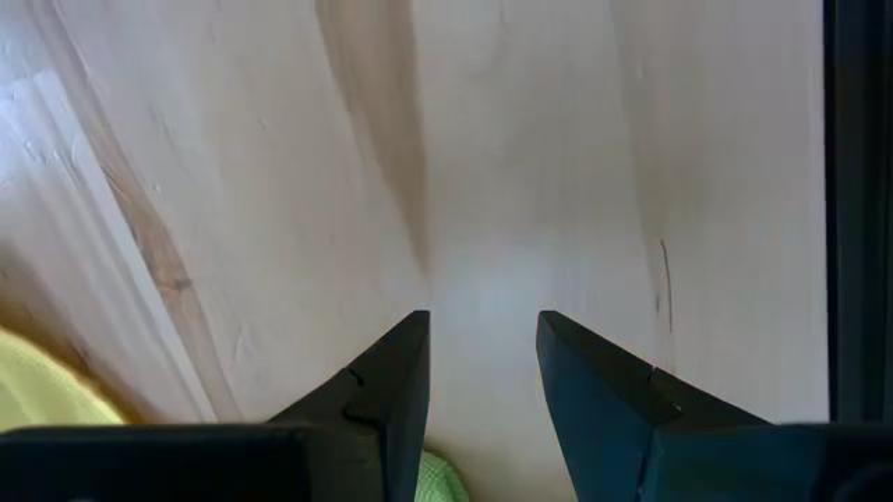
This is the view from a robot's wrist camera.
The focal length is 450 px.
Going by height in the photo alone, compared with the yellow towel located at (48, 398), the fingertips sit higher.
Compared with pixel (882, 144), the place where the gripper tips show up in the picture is lower.
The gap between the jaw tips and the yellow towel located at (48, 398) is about 18.8 cm.
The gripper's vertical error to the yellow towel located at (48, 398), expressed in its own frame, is 5.9 cm down.
